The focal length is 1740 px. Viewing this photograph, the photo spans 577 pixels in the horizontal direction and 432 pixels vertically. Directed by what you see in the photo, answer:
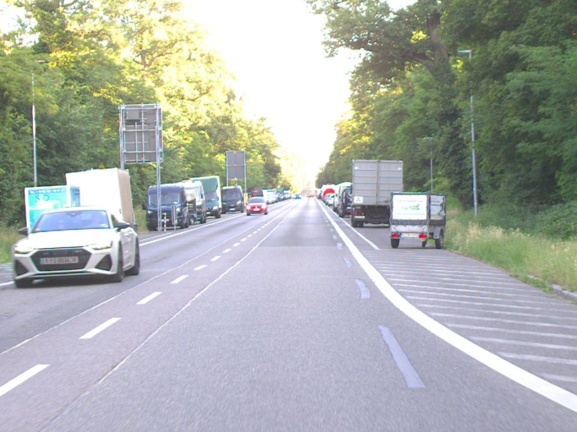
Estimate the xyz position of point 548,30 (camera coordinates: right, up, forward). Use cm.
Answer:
(963, 685, 6407)

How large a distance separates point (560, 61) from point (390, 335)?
4176 centimetres

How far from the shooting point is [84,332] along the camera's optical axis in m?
19.7

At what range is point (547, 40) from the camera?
2551 inches

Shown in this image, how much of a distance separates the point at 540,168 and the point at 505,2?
10.4 metres

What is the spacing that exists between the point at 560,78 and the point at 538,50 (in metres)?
1.22

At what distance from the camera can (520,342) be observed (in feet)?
59.3

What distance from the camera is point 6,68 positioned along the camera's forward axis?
73666 millimetres

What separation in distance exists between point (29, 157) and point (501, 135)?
21.0 meters

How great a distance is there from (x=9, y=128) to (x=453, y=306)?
153 feet

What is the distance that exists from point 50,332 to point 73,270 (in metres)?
12.1

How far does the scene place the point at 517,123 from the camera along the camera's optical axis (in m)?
66.3

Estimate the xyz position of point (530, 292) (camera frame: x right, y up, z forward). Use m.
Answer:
(3.89, -1.21, 27.79)

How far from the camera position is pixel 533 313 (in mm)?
22588

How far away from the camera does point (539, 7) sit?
68.6 meters

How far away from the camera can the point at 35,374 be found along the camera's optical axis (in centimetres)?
1494

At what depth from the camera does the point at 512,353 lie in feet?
55.0

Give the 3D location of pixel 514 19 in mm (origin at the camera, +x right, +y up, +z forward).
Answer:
(8588, 7427, 65782)

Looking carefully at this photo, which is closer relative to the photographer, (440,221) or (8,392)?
(8,392)
